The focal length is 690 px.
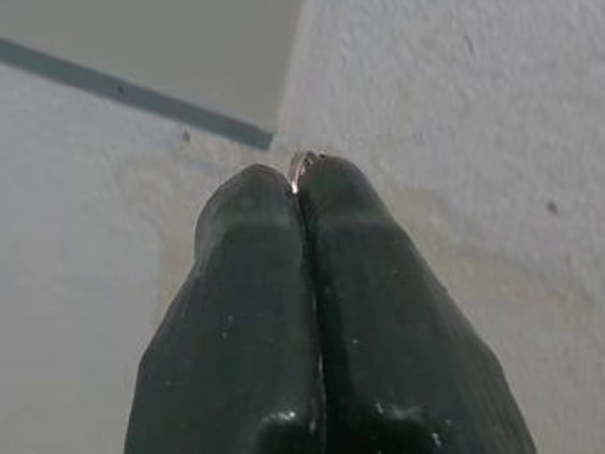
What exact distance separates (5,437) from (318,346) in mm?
369

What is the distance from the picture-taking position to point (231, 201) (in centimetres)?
8.4

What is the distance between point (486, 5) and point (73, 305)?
22.3 cm

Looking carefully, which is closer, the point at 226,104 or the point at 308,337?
the point at 308,337

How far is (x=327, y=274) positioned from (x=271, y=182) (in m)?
0.02

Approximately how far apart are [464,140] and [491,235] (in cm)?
3.4

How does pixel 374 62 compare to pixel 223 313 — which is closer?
pixel 223 313

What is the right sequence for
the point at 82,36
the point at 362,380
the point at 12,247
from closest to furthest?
the point at 362,380 → the point at 82,36 → the point at 12,247

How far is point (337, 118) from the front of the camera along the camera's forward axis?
241 millimetres

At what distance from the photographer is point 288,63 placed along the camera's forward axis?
0.780ft

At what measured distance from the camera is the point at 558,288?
0.24 meters

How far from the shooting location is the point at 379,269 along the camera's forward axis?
7.2 cm

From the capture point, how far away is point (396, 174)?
0.24 m

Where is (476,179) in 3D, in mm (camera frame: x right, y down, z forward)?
(57, -16, 234)

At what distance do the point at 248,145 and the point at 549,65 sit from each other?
10.5 centimetres

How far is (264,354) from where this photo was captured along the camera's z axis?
2.44 inches

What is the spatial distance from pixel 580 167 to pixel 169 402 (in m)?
0.19

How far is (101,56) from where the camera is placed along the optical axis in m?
0.26

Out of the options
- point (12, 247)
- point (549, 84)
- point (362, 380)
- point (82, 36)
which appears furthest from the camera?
point (12, 247)

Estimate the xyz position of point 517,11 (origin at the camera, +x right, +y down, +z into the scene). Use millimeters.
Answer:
(64, -65, 209)

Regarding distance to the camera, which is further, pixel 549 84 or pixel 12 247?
pixel 12 247

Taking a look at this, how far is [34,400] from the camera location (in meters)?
0.36

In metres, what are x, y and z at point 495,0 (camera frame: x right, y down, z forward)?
(0.058, -0.068, 0.209)
